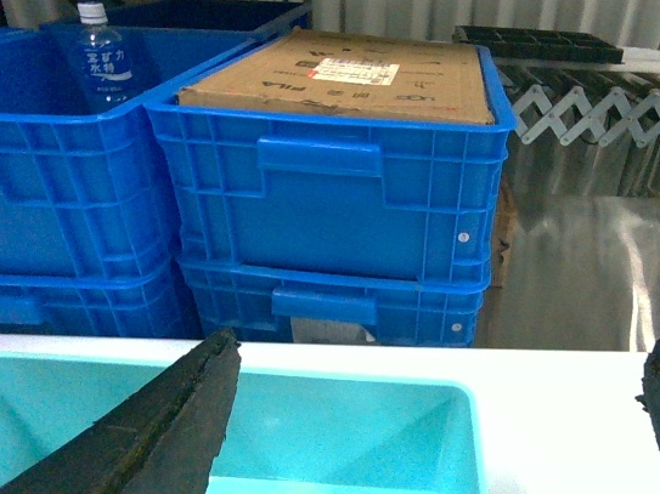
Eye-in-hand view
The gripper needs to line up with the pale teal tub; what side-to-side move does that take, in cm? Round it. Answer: left: 9cm
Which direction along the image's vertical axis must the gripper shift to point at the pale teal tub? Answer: down
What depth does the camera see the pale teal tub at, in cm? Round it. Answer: around 33cm
